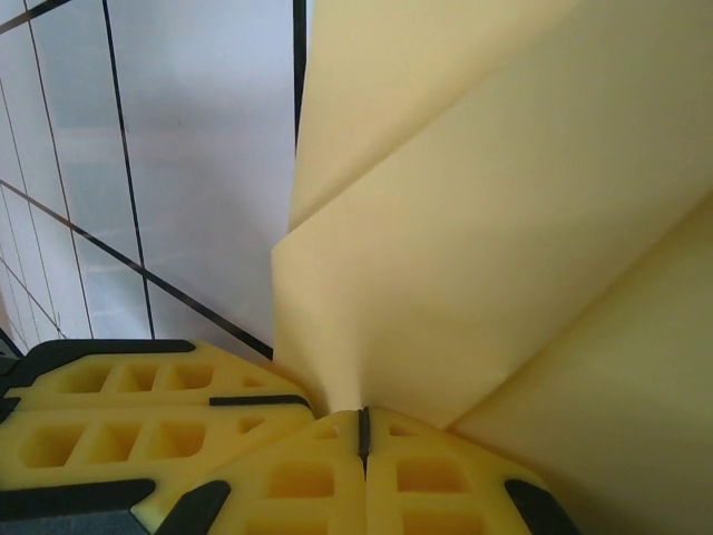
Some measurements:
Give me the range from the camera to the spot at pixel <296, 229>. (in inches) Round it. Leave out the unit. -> 4
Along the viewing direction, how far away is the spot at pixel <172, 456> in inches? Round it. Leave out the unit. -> 4
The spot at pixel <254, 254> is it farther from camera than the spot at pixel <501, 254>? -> yes
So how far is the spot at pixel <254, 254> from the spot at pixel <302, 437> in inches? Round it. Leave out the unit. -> 2
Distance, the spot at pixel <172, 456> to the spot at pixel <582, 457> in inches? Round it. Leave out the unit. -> 3
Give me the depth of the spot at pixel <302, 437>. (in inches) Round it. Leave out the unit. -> 3
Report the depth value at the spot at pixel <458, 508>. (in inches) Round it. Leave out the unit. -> 2
